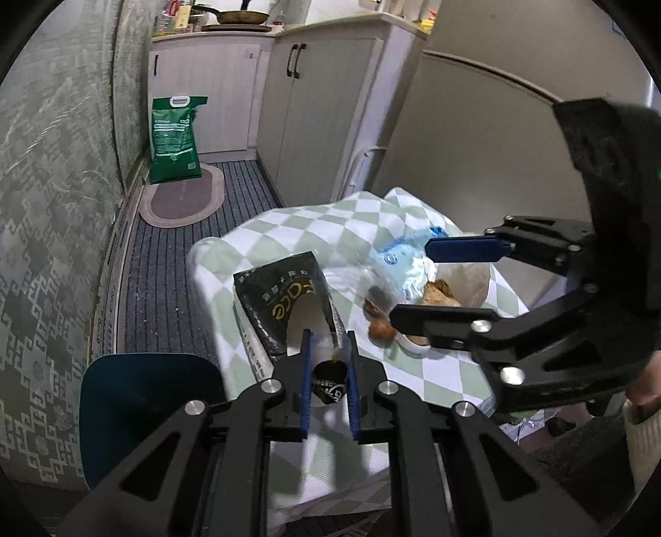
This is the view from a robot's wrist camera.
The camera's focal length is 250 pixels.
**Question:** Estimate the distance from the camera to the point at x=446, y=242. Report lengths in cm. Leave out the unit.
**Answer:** 15.3

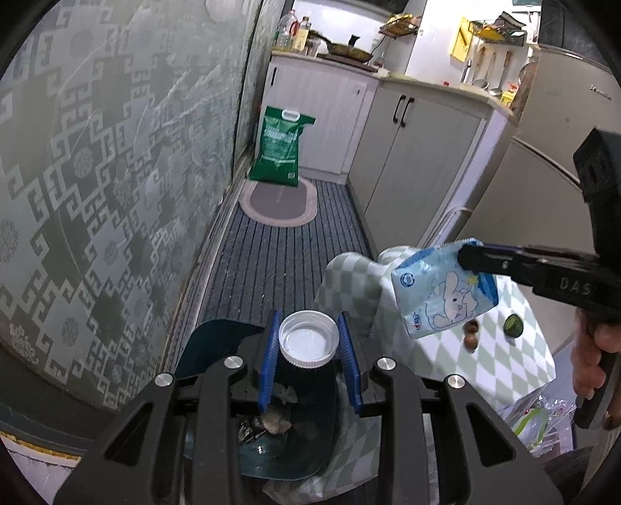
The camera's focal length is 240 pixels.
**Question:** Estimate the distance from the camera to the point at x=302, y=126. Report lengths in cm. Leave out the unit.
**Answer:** 115.9

